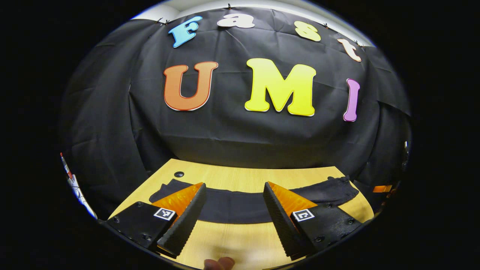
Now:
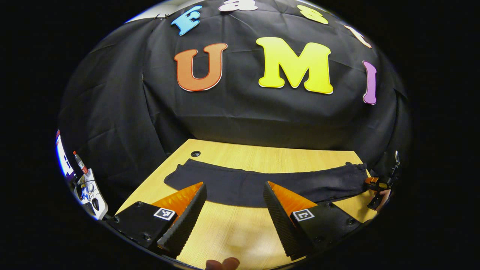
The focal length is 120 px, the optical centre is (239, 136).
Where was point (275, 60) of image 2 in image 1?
[262, 84]
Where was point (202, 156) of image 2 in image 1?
[186, 177]
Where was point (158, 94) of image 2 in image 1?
[144, 109]
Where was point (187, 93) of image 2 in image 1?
[172, 112]
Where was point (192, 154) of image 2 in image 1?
[175, 174]
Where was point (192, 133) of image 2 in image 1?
[175, 154]
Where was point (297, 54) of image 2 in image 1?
[284, 77]
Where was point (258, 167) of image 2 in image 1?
[243, 188]
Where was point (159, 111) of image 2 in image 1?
[142, 127]
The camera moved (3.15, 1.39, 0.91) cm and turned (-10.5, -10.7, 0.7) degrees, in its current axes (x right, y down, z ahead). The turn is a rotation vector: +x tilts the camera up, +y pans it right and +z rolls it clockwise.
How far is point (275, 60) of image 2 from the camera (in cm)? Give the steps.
In image 1: (262, 84)
Lens distortion: too large to triangulate
Depth by eye ~ 39.2 cm
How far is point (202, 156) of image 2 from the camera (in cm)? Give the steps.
In image 1: (186, 177)
Lens distortion: too large to triangulate
Depth by eye ~ 59.3 cm
